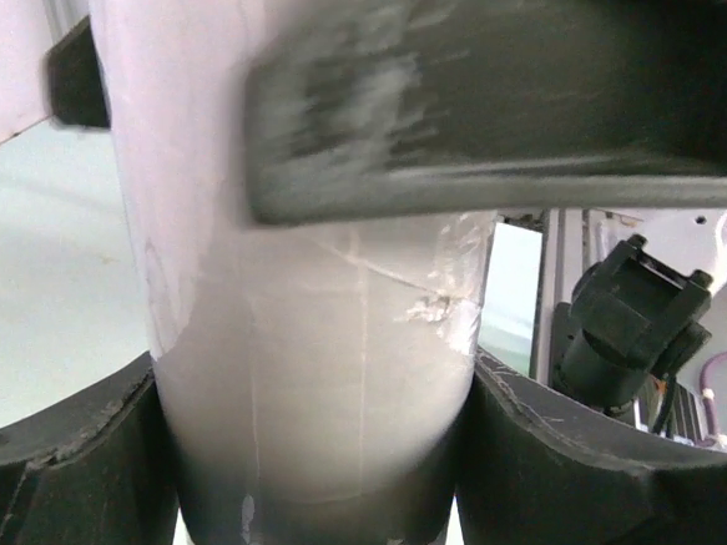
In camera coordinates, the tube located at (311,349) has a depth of 7.5 centimetres.
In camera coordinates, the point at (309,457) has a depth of 8.4 centimetres.
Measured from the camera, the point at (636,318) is 38.5 centimetres away.
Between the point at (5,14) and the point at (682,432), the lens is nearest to the point at (682,432).
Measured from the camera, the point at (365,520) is 9.3 centimetres away.
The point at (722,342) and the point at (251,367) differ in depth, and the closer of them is the point at (251,367).
